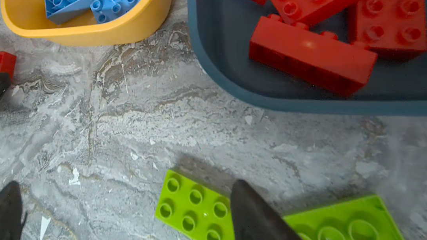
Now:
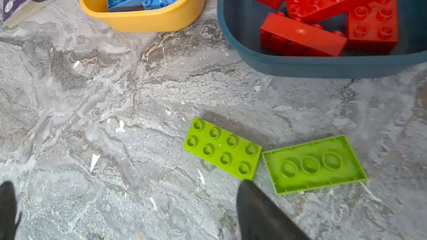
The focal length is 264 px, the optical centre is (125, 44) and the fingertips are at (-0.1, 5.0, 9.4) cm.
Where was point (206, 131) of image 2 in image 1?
[185, 193]
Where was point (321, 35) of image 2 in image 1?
[337, 49]
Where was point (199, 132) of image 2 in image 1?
[176, 195]
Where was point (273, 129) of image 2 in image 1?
[275, 179]
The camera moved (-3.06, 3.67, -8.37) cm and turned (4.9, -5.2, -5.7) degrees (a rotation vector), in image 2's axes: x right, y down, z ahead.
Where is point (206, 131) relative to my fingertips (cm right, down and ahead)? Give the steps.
Same point in image 1: (185, 193)
Lens distortion: small
Without the rotation = (185, 193) rotated by (-4.9, 5.2, 5.7) degrees = (197, 235)
Shift in y = 235 − 131 = 104 px
Pixels from centre = 235 − 44 = 191 px
Depth = (focal length × move down − pixels from centre × move ahead) / shift = (264 × 3.67 − 191 × (-8.37)) / 104 = (968.88 − (-1598.67)) / 104 = 2567.55 / 104 = 24.7 cm
Right of the camera ≈ 7.6 cm
Down from the camera ≈ 7.6 cm
Offset = (right, down, depth) − fingertips = (7.6, 7.6, 24.7) − (-0.1, 5.0, 9.4) = (7.7, 2.6, 15.3) cm
If I closed now, would that point be between the fingertips? no
